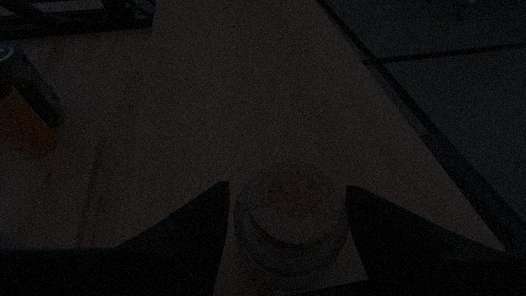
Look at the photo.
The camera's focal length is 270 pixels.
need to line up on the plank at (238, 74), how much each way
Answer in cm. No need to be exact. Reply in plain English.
Getting the TCP in line with the plank at (238, 74) takes 3cm left and 4cm up.

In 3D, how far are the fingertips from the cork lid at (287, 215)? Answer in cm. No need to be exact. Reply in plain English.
The distance separating the cork lid at (287, 215) from the fingertips is 2cm.

